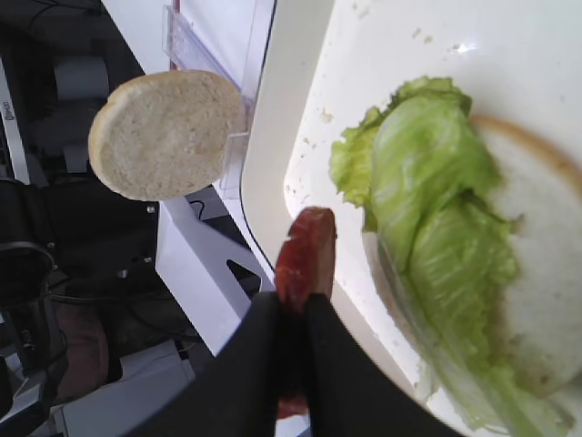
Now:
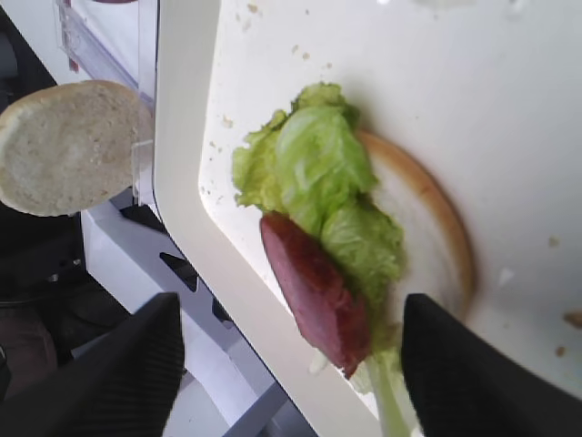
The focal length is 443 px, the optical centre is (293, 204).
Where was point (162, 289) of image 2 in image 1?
[226, 299]
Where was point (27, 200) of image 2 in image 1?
[122, 180]
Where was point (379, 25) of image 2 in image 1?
out of view
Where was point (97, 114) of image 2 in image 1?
[198, 103]
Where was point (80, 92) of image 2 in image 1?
[186, 79]
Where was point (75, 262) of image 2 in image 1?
[145, 260]
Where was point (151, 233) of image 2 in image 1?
[223, 238]
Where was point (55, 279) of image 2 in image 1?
[123, 276]
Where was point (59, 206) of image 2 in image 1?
[148, 191]
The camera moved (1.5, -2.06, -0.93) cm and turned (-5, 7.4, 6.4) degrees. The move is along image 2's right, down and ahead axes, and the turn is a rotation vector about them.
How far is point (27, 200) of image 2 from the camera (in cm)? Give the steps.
Same point in image 1: (122, 180)
Lens distortion: small
Without the rotation = (122, 180) rotated by (5, -7.4, -6.4) degrees = (47, 162)
Parallax in y = 162 - 200 = -38 px
Pixels from centre = 162 - 204 = -42 px
Depth = (focal length * move down - pixels from centre * move ahead) / parallax = (443 * (-2.06) - (-42) * (-0.93)) / (-38) = (-912.58 - 39.06) / (-38) = -951.64 / (-38) = 25.0 cm
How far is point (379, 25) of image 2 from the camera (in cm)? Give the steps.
Same point in image 1: out of view, so can't triangulate
Estimated depth ~ 13.6 cm
